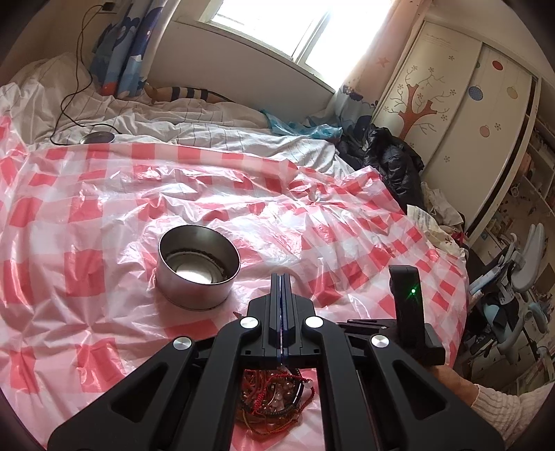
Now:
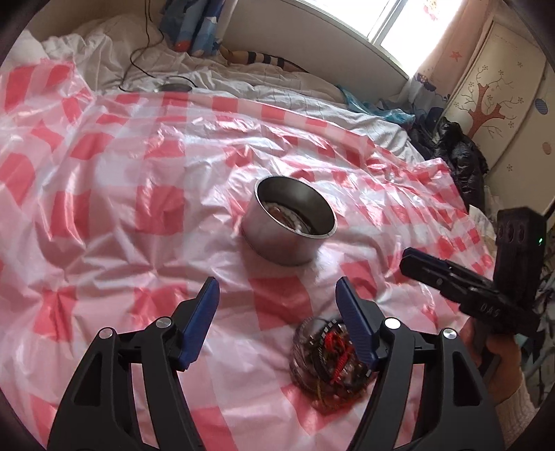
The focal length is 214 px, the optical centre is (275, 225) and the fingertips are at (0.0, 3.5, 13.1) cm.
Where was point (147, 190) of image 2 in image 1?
[72, 255]
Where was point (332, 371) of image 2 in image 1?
[254, 403]
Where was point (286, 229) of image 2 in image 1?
[187, 280]
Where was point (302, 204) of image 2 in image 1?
[210, 248]
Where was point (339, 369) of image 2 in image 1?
[259, 401]
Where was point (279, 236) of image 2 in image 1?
[184, 287]
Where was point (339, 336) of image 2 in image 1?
[254, 371]
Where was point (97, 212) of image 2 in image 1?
[36, 279]
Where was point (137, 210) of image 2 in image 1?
[66, 275]
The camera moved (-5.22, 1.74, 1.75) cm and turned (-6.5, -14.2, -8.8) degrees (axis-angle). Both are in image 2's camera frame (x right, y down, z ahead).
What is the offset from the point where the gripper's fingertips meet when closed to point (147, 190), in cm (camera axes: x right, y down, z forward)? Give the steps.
In image 1: (72, 255)
Lens distortion: too large to triangulate
Depth by eye ≈ 19.1 cm
Right of the camera ≈ -13.2 cm
Down from the camera ≈ -3.6 cm
Offset = (right, down, depth) - fingertips = (-13.2, -3.6, 19.1) - (0.0, 3.5, 13.1) = (-13.2, -7.1, 6.0) cm
Between the fingers? no
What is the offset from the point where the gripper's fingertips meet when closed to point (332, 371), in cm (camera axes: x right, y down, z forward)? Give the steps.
In image 1: (254, 403)
Lens distortion: too large to triangulate
Depth by eye ≈ 14.4 cm
Right of the camera ≈ 4.7 cm
Down from the camera ≈ 12.1 cm
Offset = (right, down, depth) - fingertips = (4.7, 12.1, 14.4) - (0.0, 3.5, 13.1) = (4.7, 8.6, 1.3) cm
Between the fingers? no
